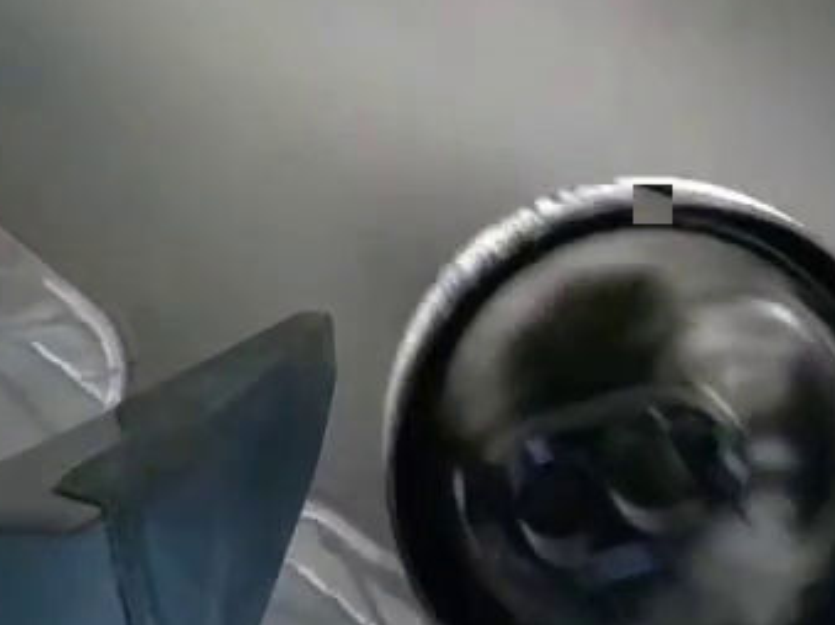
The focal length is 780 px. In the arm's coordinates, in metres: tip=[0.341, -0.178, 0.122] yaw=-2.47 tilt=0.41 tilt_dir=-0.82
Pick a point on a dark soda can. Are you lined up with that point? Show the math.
Dark soda can: at (644, 397)
Spot straight below the gripper: (594, 331)
Offset right in the image ≈ 0.002 m
Offset up in the image ≈ -0.002 m
Image right, in the arm's axes = (cos(yaw), sin(yaw)) = (cos(-2.47), sin(-2.47)) = (-0.783, -0.622)
Image up, in the arm's axes = (-sin(yaw), cos(yaw)) = (0.622, -0.783)
Move = offset right · image right + offset up · image up = 0.002 · (-0.783, -0.622) + (-0.002) · (0.622, -0.783) = (-0.003, 0.000) m
New position = tip + move = (0.341, -0.178) + (-0.003, 0.000) = (0.338, -0.178) m
Length of the move = √((-0.003)² + 0.000²) = 0.003 m
Lined up (within 0.02 m)? 0.003 < 0.02, so yes
